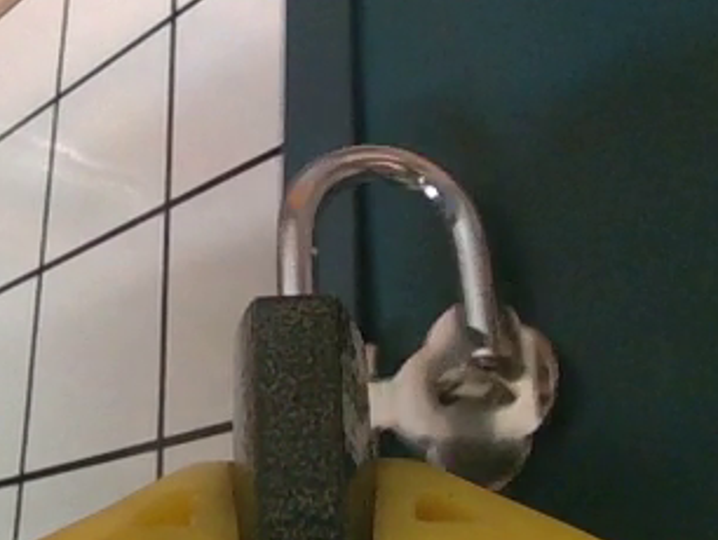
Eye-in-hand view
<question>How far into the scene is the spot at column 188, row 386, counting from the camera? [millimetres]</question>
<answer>roughly 352 mm</answer>
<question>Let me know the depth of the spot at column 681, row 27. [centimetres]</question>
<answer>roughly 10.9 cm</answer>
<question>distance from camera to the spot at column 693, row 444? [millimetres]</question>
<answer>roughly 99 mm</answer>
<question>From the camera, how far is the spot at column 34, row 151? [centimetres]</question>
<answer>roughly 48.8 cm</answer>
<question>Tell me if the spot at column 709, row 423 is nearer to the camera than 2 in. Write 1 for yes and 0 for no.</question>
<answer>0</answer>
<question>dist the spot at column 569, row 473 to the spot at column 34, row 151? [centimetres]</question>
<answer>roughly 43.9 cm</answer>
